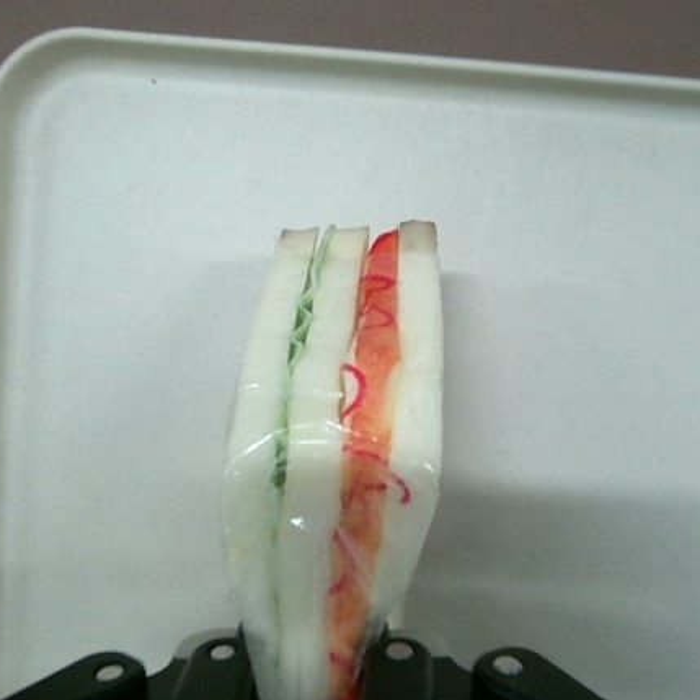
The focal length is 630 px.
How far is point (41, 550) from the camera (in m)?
0.23
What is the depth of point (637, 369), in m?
0.22
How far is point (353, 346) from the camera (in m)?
0.15
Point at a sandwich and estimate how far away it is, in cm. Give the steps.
Position in the image: (333, 474)
Opposite edges: (226, 469), (437, 489)
Size in the image = sqrt((437 - 226)^2 + (489 - 469)^2) = 212 px
True size ≈ 4.4 cm
Distance from the camera = focal length * true size / size in the image = 630 * 4.4 / 212 = 13.1 cm
